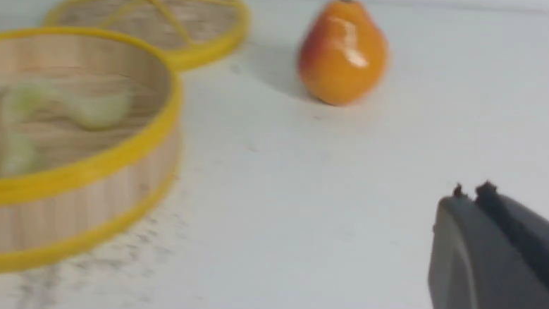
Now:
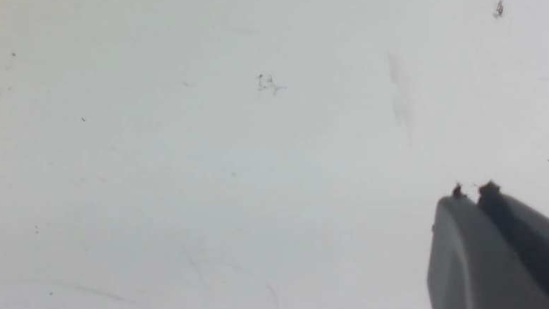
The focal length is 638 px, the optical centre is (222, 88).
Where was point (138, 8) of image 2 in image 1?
[313, 269]
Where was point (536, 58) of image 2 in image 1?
out of view
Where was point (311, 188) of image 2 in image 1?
out of view
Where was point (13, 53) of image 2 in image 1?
[200, 300]
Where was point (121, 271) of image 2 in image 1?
out of view
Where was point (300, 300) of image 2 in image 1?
out of view
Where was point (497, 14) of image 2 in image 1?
out of view
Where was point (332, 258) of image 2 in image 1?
out of view
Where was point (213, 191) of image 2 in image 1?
out of view
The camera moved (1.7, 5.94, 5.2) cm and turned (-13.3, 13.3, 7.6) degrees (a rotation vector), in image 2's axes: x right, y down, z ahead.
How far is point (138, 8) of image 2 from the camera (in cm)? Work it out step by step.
In image 1: (313, 269)
Lens distortion: small
Without the rotation = (313, 269) rotated by (13.3, -13.3, -7.6) degrees = (176, 112)
Disparity in y = 112 - 8 = 104 px
Pixels from centre = 112 - 88 = 24 px
Depth = (focal length × move down - pixels from centre × move ahead) / disparity = (638 × 5.94 - 24 × 5.2) / 104 = (3789.72 - 124.8) / 104 = 3664.92 / 104 = 35.2 cm
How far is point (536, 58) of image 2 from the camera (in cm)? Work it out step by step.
In image 1: out of view, so can't triangulate
Depth ≈ 33.8 cm
